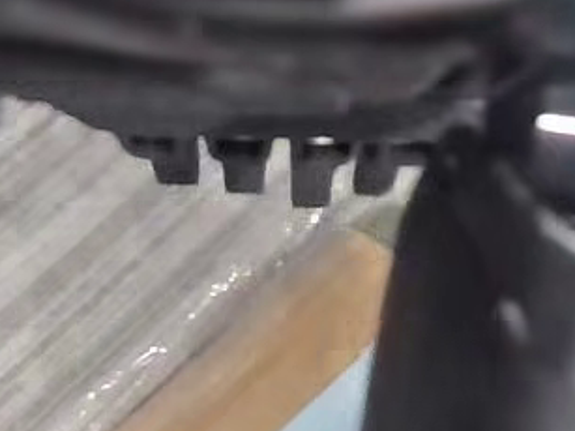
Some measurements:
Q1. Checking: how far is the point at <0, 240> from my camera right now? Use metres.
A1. 0.630 metres

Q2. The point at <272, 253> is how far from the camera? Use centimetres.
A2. 76.0 centimetres

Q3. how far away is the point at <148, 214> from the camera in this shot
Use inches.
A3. 27.4 inches

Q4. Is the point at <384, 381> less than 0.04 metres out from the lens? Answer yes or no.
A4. no

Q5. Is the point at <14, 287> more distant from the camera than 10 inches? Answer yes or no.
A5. yes

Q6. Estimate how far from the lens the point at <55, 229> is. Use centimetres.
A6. 65.1 centimetres

